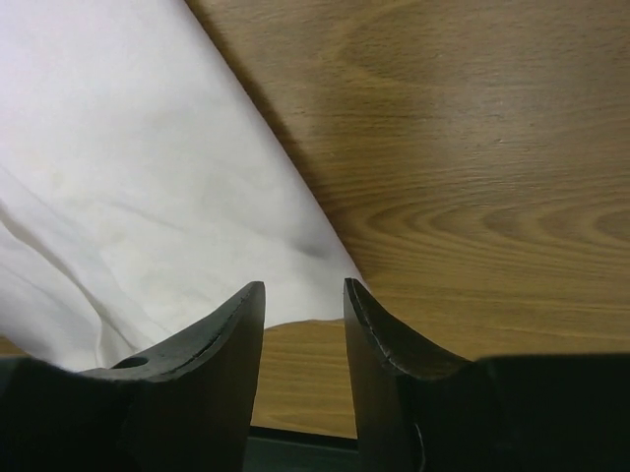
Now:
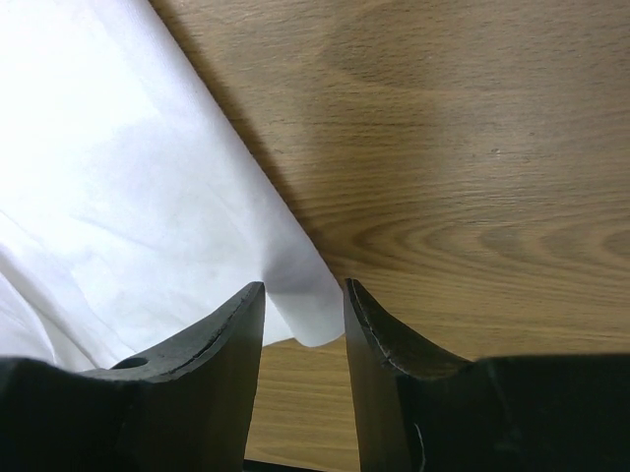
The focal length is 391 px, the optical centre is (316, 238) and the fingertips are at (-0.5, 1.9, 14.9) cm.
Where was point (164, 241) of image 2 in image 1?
[192, 223]
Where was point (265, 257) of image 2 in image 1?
[286, 237]
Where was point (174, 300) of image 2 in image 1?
[201, 278]
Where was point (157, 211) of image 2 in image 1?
[185, 195]
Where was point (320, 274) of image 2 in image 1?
[337, 253]
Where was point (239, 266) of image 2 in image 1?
[262, 247]
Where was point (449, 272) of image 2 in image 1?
[453, 251]
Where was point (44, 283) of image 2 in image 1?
[72, 264]
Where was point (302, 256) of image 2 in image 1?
[321, 236]
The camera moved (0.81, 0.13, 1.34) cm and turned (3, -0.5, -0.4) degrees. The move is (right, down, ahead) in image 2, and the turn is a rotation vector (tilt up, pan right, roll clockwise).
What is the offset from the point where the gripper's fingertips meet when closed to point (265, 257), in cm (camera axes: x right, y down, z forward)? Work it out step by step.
In image 1: (286, 237)
Lens distortion: small
With the camera's turn undone = (286, 237) rotated by (-3, 0.5, 0.4) degrees = (289, 257)
Shift in x = 289 - 265 = 24 px
Pixels from centre = 289 - 316 = -27 px
Depth = (focal length * move right - pixels from centre * move ahead) / shift = (391 * 0.81 - (-27) * 1.34) / 24 = (316.71 - (-36.18)) / 24 = 352.89 / 24 = 14.7 cm
Right of the camera = (x - centre x) * depth / focal length = (265 - 316) * 14.7 / 391 = -1.9 cm
Down from the camera = (y - centre y) * depth / focal length = (257 - 238) * 14.7 / 391 = 0.7 cm
Offset = (right, down, depth) - fingertips = (-1.9, 0.7, 14.7) - (-0.5, 1.9, 14.9) = (-1.4, -1.2, -0.2) cm
If I closed now, would that point be between the fingertips? maybe
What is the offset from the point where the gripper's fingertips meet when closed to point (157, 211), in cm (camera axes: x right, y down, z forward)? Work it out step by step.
In image 1: (185, 195)
Lens distortion: small
With the camera's turn undone = (185, 195) rotated by (-3, 0.5, 0.4) degrees = (190, 215)
Shift in x = 190 - 157 = 33 px
Pixels from centre = 190 - 316 = -126 px
Depth = (focal length * move right - pixels from centre * move ahead) / shift = (391 * 0.81 - (-126) * 1.34) / 33 = (316.71 - (-168.84)) / 33 = 485.55 / 33 = 14.7 cm
Right of the camera = (x - centre x) * depth / focal length = (157 - 316) * 14.7 / 391 = -6.0 cm
Down from the camera = (y - centre y) * depth / focal length = (211 - 238) * 14.7 / 391 = -1.0 cm
Offset = (right, down, depth) - fingertips = (-6.0, -1.0, 14.7) - (-0.5, 1.9, 14.9) = (-5.5, -2.9, -0.2) cm
If I closed now, would that point be between the fingertips? no
